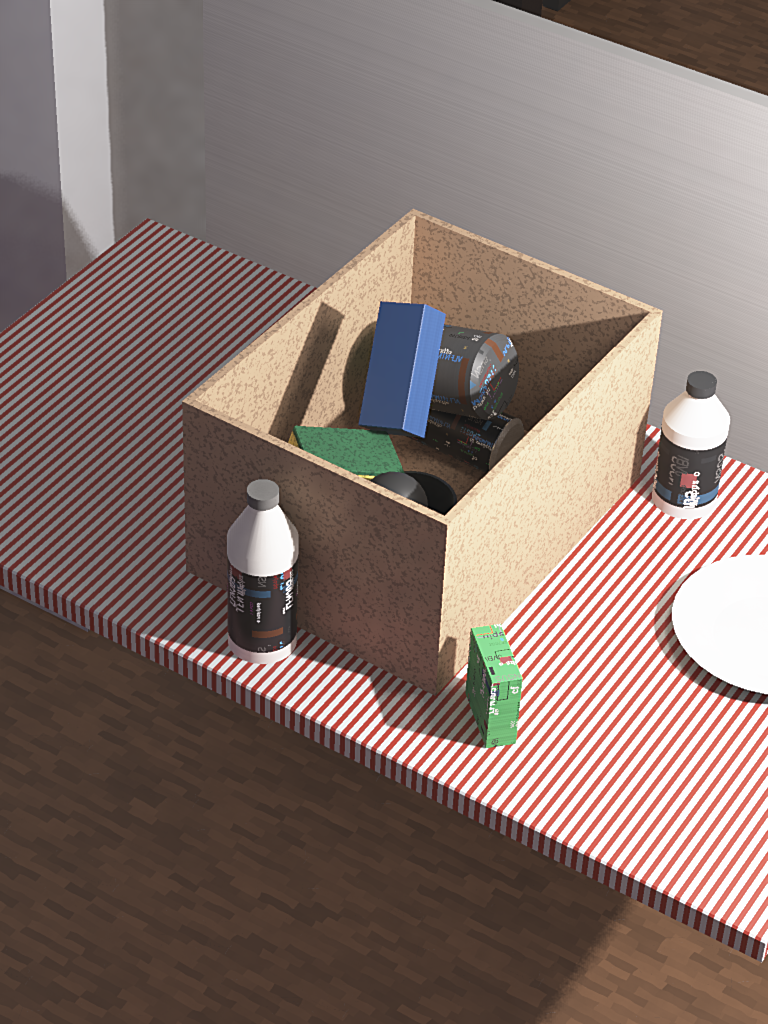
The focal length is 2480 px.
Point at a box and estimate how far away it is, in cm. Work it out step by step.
Location: (402, 368)
Endpoints: (390, 433), (413, 303)
Apparent size = sqrt((413 - 390)^2 + (433 - 303)^2) = 132 px
Real size ≈ 13.0 cm
Depth = focal length * real size / apparent size = 2480 * 13.0 / 132 = 244.2 cm
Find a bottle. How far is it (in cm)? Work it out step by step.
Location: (691, 450)
Endpoints: (660, 439), (724, 449)
Apparent size = sqrt((724 - 660)^2 + (449 - 439)^2) = 65 px
Real size ≈ 6.6 cm
Depth = focal length * real size / apparent size = 2480 * 6.6 / 65 = 251.8 cm
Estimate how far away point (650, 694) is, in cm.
239.4
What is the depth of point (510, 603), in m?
2.456
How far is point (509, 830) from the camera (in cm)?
228.2
